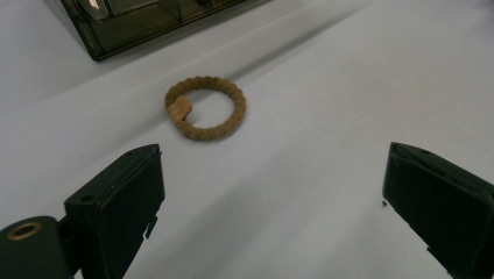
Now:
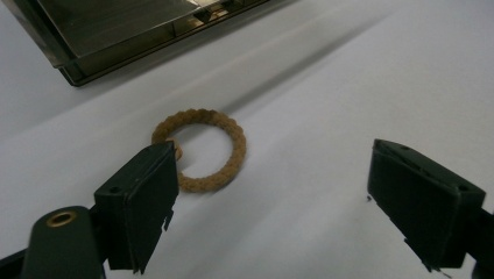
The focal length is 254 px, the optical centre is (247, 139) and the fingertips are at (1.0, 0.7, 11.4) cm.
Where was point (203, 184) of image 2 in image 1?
[210, 132]
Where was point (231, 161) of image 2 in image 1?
[233, 115]
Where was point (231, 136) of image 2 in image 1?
[232, 98]
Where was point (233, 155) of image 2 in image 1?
[235, 110]
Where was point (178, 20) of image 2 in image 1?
[184, 3]
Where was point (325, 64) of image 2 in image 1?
[313, 43]
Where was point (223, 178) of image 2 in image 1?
[227, 127]
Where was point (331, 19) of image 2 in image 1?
[317, 8]
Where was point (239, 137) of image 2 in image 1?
[239, 97]
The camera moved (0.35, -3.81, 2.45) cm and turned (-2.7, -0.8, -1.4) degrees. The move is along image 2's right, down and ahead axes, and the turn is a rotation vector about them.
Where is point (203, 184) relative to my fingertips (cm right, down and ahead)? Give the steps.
Match in image 1: (210, 132)
Lens distortion: small
With the camera's turn undone = (210, 132) rotated by (2.7, 0.8, 1.4) degrees = (214, 119)
Shift in y = 119 − 184 = -65 px
Pixels from centre = 119 − 139 = -20 px
Depth = (focal length × move down − pixels from centre × move ahead) / shift = (254 × (-3.81) − (-20) × 2.45) / (-65) = (-967.74 − (-49)) / (-65) = -918.74 / (-65) = 14.1 cm
Right of the camera = (x − centre x) × depth / focal length = (203 − 247) × 14.1 / 254 = -2.4 cm
Down from the camera = (y − centre y) × depth / focal length = (184 − 139) × 14.1 / 254 = 2.5 cm
From the fingertips = (right, down, depth) − fingertips = (-2.4, 2.5, 14.1) − (1.0, 0.7, 11.4) = (-3.4, 1.8, 2.7) cm
Between the fingers? no
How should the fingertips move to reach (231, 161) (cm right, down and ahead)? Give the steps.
Match in image 1: (233, 115)
Lens distortion: small
With the camera's turn undone = (233, 115) rotated by (2.7, 0.8, 1.4) degrees = (237, 103)
Shift in y = 103 − 161 = -58 px
Pixels from centre = 103 − 139 = -36 px
Depth = (focal length × move down − pixels from centre × move ahead) / shift = (254 × (-3.81) − (-36) × 2.45) / (-58) = (-967.74 − (-88.2)) / (-58) = -879.54 / (-58) = 15.2 cm
Right of the camera = (x − centre x) × depth / focal length = (231 − 247) × 15.2 / 254 = -1.0 cm
Down from the camera = (y − centre y) × depth / focal length = (161 − 139) × 15.2 / 254 = 1.3 cm
From the fingertips = (right, down, depth) − fingertips = (-1.0, 1.3, 15.2) − (1.0, 0.7, 11.4) = (-2.0, 0.6, 3.8) cm
Between the fingers? no
